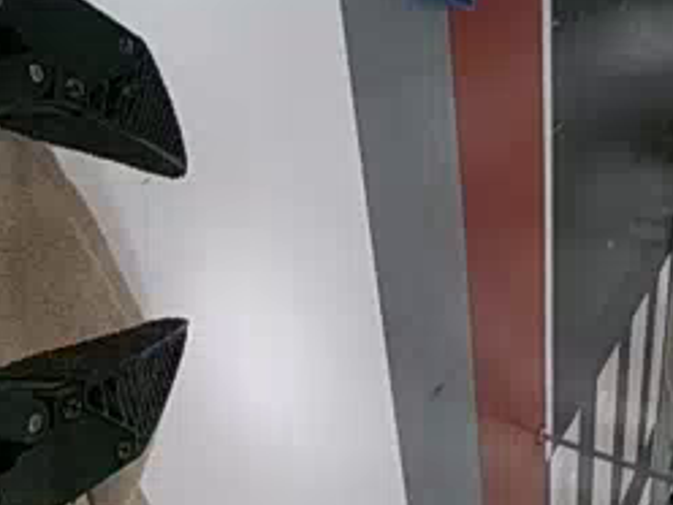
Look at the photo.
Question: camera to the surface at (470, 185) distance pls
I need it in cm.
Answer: 230.6

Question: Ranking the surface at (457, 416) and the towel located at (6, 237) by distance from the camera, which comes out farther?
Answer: surface at (457, 416)

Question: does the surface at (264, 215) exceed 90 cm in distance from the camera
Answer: Nope.

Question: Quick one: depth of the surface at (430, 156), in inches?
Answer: 80.3

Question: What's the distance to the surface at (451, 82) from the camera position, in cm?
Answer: 208.4

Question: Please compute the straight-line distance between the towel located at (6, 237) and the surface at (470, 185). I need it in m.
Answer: 2.144

